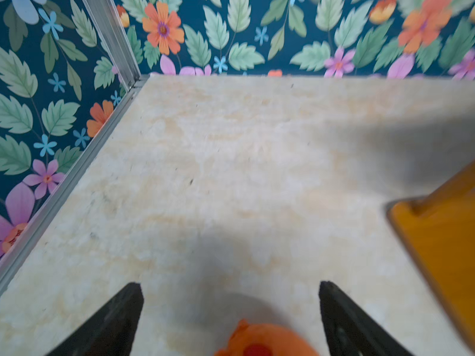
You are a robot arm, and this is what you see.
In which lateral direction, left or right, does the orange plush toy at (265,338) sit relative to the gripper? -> right
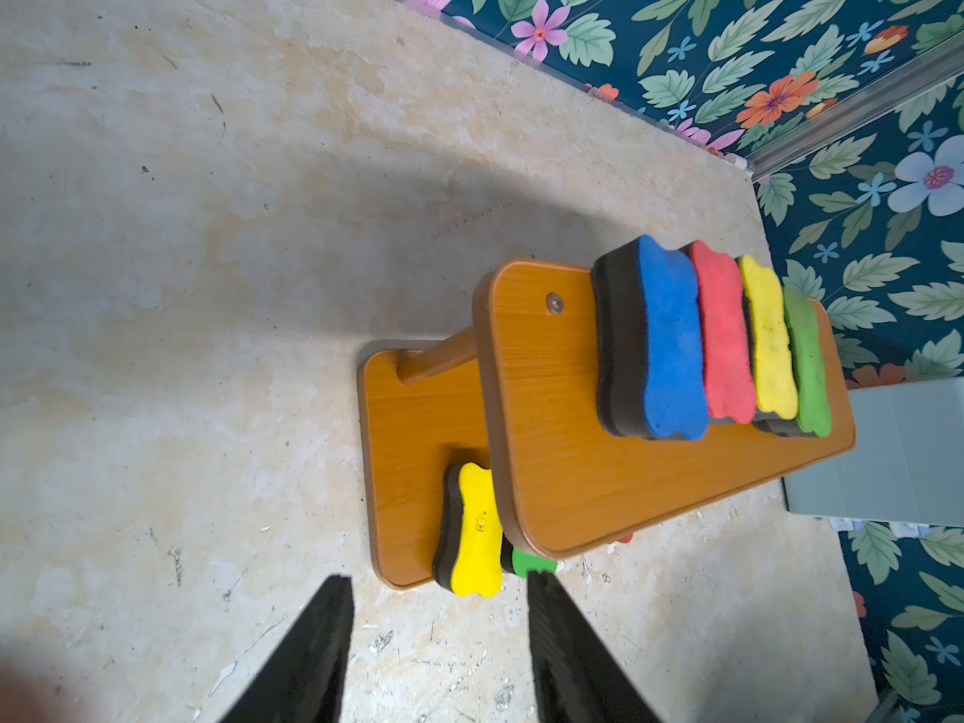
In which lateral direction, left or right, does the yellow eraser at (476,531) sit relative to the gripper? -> right
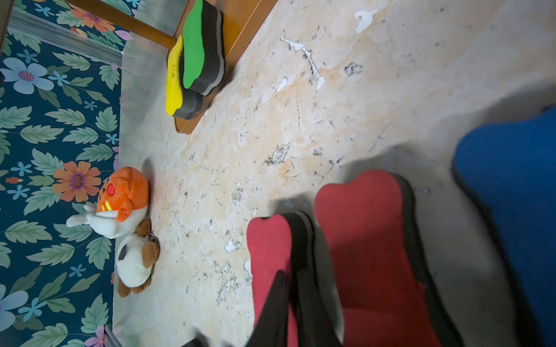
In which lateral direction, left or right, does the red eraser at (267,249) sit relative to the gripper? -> left
